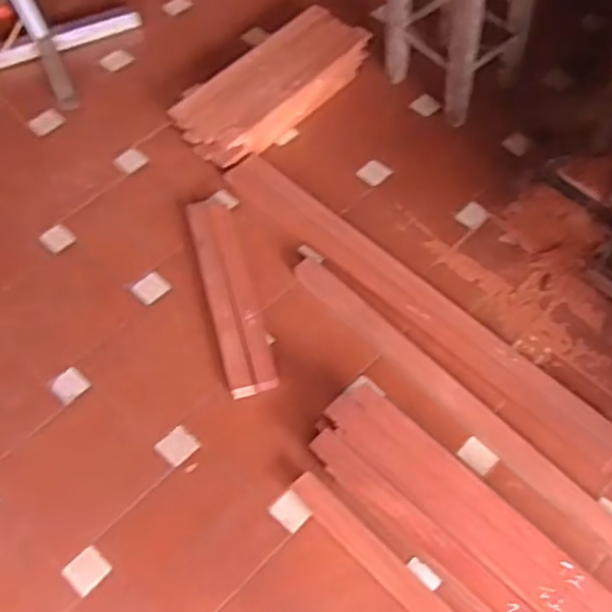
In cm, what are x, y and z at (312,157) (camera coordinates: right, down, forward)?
(3.4, -41.4, 199.4)

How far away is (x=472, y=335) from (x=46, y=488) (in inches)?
40.45

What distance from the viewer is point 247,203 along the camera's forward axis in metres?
1.92

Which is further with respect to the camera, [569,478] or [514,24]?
[514,24]

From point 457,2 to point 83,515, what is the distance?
1523 millimetres

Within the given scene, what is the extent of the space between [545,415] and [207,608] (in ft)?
2.72

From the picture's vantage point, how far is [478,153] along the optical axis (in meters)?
1.96

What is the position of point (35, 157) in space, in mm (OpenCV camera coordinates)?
(-752, -414, 2139)

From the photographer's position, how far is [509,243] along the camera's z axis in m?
1.79

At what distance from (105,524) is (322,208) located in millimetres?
955

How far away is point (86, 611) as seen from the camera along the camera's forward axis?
4.542ft

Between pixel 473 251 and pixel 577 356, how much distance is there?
0.39 m

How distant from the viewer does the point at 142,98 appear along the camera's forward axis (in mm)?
2153

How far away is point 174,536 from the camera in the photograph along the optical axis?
144.7 cm

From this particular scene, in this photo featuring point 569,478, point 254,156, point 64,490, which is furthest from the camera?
point 254,156

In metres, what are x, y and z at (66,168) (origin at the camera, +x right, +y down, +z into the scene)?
(-0.657, -0.379, 2.102)

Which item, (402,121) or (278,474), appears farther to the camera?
(402,121)

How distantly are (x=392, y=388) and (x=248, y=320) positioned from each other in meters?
0.39

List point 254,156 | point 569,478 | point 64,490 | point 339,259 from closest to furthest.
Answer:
point 569,478 → point 64,490 → point 339,259 → point 254,156

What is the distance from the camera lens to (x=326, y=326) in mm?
1684

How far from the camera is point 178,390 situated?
1.76 meters

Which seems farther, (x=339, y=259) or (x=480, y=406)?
(x=339, y=259)

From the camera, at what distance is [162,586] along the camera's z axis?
1.39m
